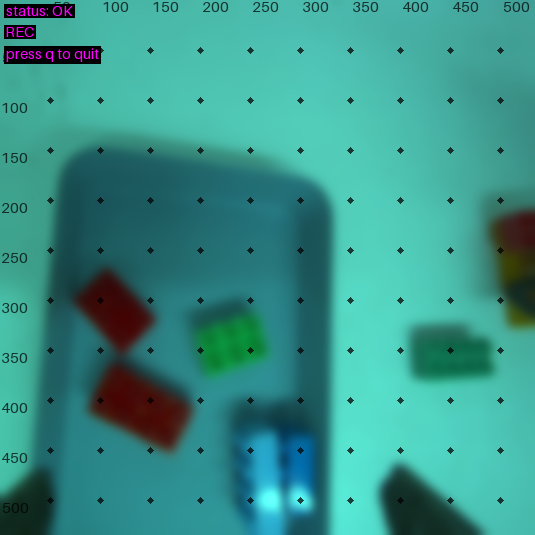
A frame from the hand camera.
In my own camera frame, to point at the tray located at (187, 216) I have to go up.
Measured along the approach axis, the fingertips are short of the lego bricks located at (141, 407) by 0.101 m.
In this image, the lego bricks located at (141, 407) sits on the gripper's left.
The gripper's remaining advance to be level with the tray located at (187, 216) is 0.194 m.
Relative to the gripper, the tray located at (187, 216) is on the left.
